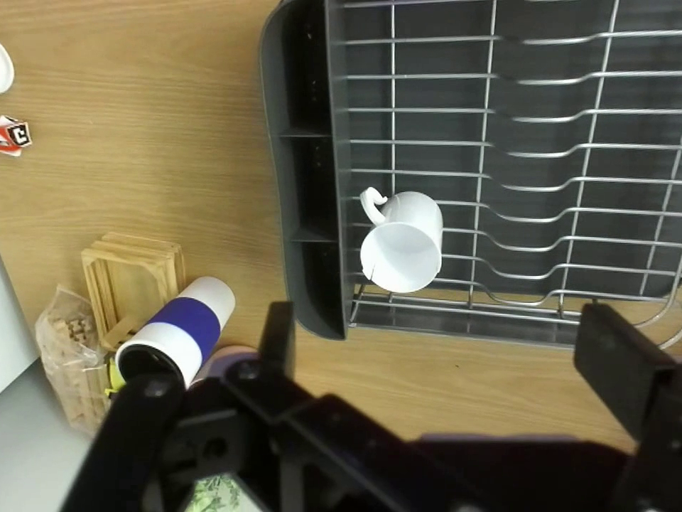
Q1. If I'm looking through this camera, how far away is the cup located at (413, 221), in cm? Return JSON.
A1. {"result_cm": 45.6}

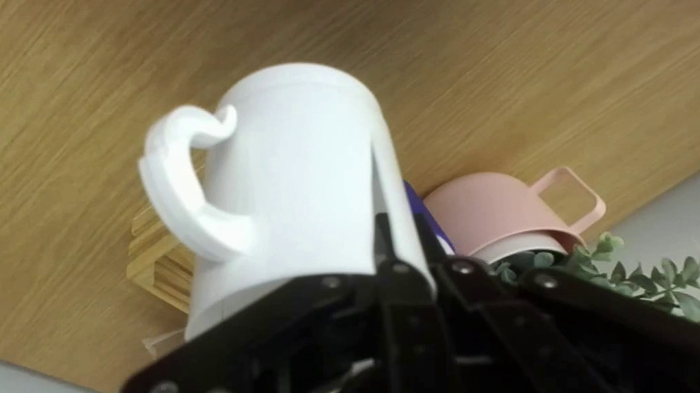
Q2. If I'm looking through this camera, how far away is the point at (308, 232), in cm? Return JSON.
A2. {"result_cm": 13.2}

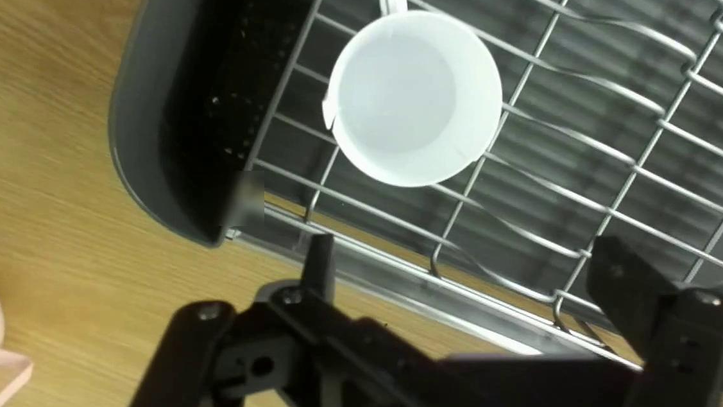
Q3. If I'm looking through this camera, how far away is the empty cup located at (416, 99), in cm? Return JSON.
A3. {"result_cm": 26.1}

